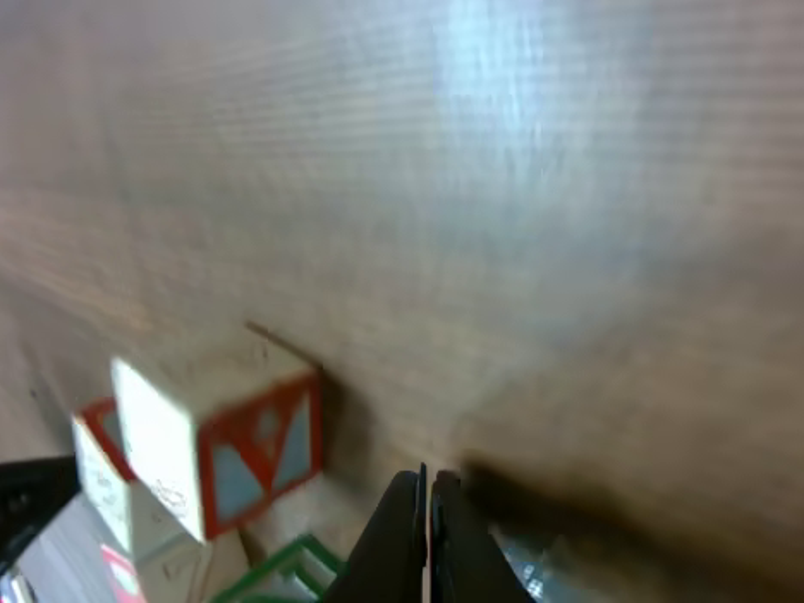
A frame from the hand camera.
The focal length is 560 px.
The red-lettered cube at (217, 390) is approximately 41 millimeters in width.
